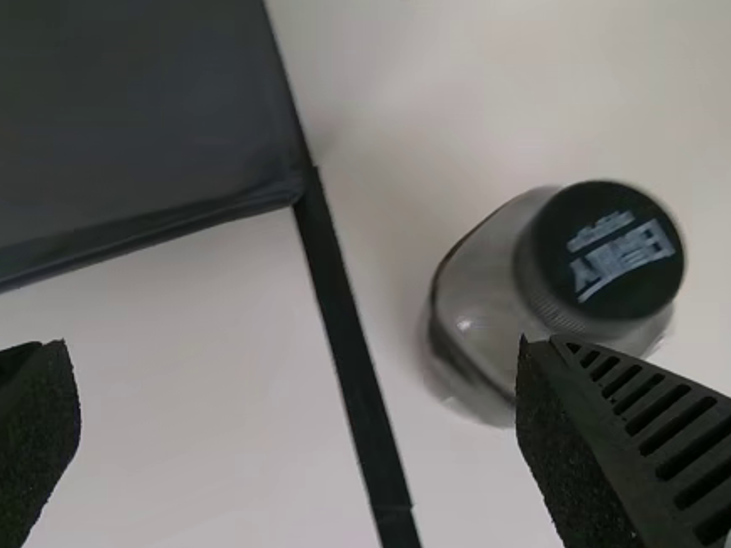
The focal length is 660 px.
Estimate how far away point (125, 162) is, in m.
0.261
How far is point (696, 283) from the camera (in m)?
0.333
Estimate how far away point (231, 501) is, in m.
0.310
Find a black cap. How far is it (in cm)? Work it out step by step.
Position in the image: (602, 247)
Edge pixels: (551, 199), (660, 308)
Span in the image = sqrt((660 - 551)^2 + (308 - 199)^2) = 154 px
Actual span: about 3.8 cm
Distance = focal length * actual span / span in the image = 660 * 3.8 / 154 = 16.3 cm
